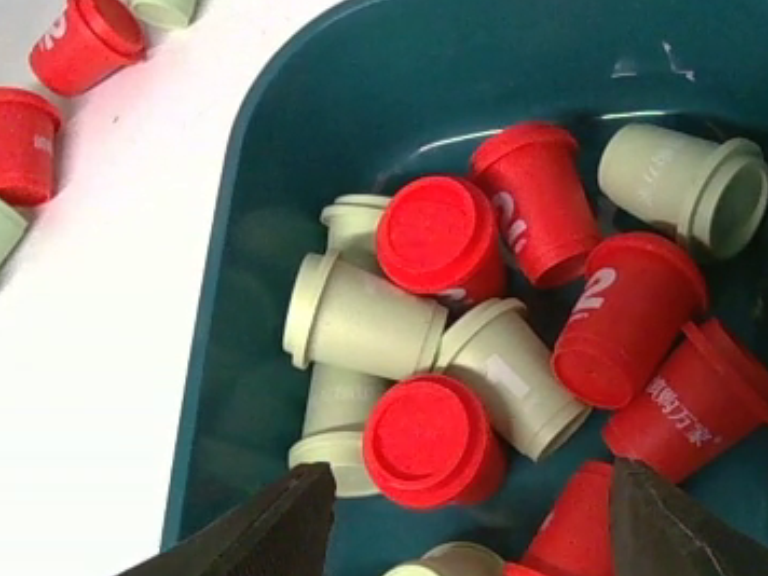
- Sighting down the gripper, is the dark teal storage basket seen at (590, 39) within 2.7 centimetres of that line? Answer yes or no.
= no
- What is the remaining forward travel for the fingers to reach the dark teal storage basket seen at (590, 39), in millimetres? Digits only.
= 161
